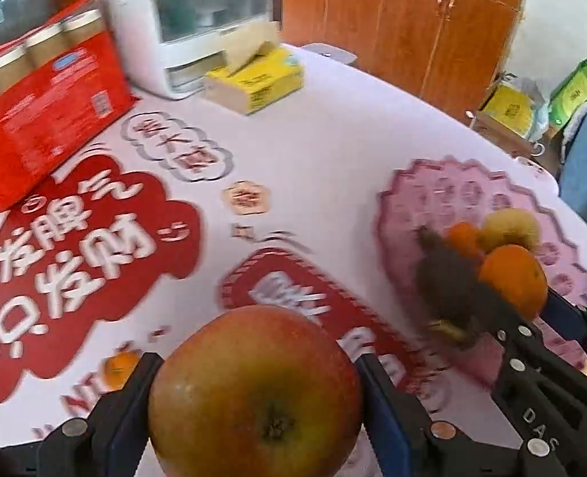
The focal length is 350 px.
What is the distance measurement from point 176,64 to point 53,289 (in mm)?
364

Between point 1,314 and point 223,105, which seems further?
point 223,105

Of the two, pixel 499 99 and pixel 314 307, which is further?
pixel 499 99

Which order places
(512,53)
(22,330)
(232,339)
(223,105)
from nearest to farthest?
(232,339) < (22,330) < (223,105) < (512,53)

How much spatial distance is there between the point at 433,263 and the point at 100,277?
32.3cm

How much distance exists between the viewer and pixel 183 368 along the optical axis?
7.7 cm

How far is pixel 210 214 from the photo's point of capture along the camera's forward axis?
383mm

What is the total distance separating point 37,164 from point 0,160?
60 millimetres

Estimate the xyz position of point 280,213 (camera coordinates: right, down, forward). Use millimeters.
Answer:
(-14, -28, 391)

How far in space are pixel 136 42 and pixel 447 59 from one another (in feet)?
5.41

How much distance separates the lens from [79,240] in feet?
1.14

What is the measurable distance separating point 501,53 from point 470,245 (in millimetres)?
1594

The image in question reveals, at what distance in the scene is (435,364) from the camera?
29.8 cm

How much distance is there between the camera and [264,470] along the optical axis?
7.2 cm

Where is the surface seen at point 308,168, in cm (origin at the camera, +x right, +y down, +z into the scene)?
(2.0, -8.9, 44.2)

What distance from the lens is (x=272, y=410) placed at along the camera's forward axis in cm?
7.7

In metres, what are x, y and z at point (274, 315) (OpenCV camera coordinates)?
(-0.005, 0.020, 0.092)

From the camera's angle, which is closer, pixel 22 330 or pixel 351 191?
pixel 22 330

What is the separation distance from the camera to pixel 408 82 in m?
1.79

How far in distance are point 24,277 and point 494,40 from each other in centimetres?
192.3

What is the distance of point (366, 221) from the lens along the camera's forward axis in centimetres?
39.6

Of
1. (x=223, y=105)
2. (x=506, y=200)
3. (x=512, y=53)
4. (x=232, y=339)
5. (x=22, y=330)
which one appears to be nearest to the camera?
(x=232, y=339)

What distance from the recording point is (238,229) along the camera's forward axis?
0.37 meters
